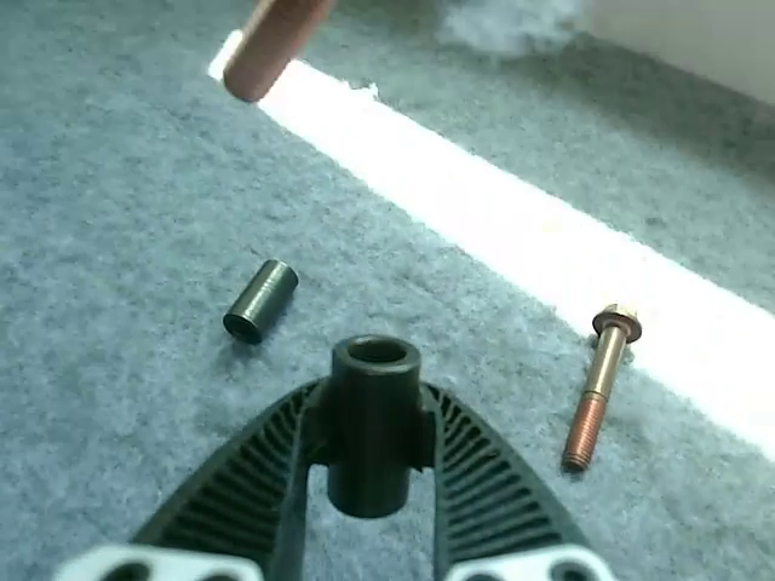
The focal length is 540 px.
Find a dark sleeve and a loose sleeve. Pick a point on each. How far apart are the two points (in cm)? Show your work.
Dark sleeve: pixel (373, 442), depth ≈ 11.3 cm
Loose sleeve: pixel (260, 301), depth ≈ 22.3 cm
Gap in the image plane ≈ 5.8 cm
Depth gap = 22.3 - 11.3 = 11.0 cm
Total distance = √(gap in the image plane² + depth gap²) = √(5.8² + 11.0²) = 12.4 cm
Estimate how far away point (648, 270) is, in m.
0.27
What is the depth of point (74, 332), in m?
0.23
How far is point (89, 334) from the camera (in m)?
0.23
